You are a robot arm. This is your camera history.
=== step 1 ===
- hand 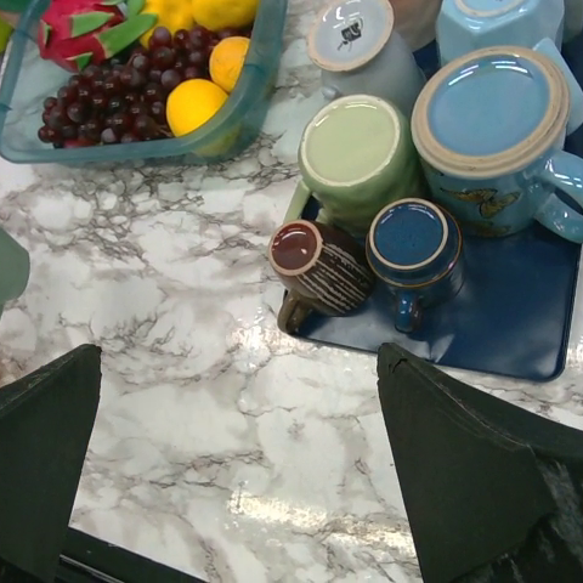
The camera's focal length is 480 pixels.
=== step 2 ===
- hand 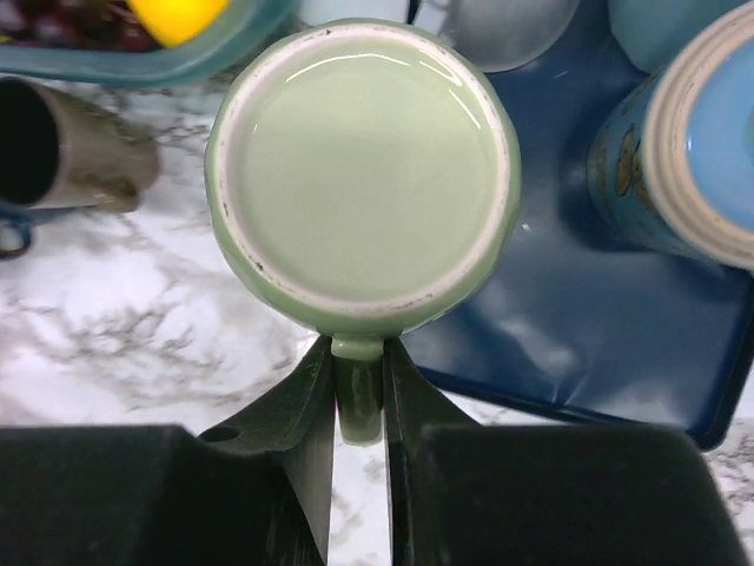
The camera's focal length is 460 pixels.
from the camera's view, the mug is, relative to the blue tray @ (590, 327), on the left.
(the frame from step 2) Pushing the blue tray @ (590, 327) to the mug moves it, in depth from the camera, closer
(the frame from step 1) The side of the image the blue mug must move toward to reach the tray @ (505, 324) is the right.
